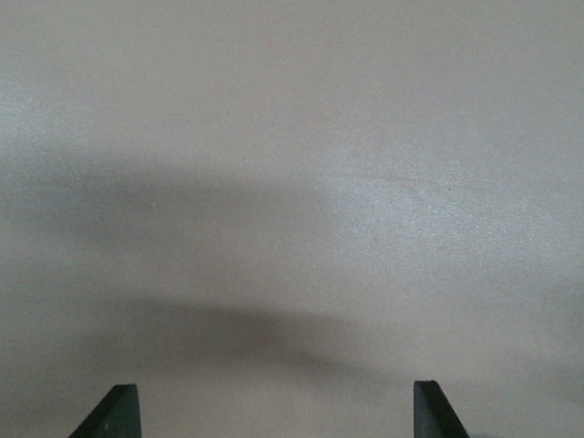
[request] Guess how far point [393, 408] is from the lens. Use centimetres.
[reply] about 23.4cm
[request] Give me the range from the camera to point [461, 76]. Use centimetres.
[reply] about 23.0cm
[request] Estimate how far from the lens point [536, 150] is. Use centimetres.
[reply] about 23.2cm
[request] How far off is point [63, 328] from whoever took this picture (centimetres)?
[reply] about 23.3cm
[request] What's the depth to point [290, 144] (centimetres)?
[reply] about 23.1cm
